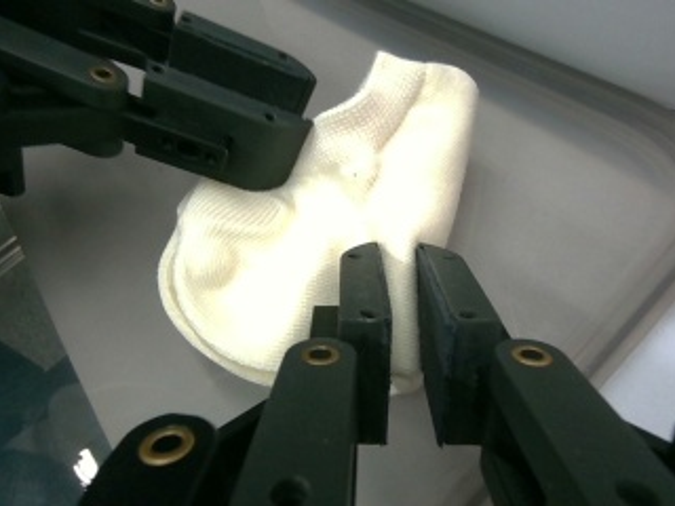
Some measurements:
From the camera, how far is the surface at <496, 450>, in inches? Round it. 3in.
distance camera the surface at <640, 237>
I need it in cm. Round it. Close to 12cm.
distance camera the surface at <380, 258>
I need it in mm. The surface at <380, 258> sits about 94mm away.
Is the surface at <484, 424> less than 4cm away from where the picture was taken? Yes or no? no
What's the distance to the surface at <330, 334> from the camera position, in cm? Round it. I'd estimate 8cm.
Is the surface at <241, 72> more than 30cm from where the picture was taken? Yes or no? no
